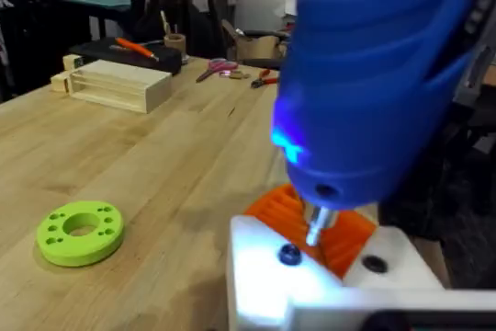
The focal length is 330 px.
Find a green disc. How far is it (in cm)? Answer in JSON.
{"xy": [80, 231], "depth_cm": 37.9}
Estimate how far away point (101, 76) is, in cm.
68.2
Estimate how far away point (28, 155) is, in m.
0.509
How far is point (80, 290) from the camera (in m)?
0.319
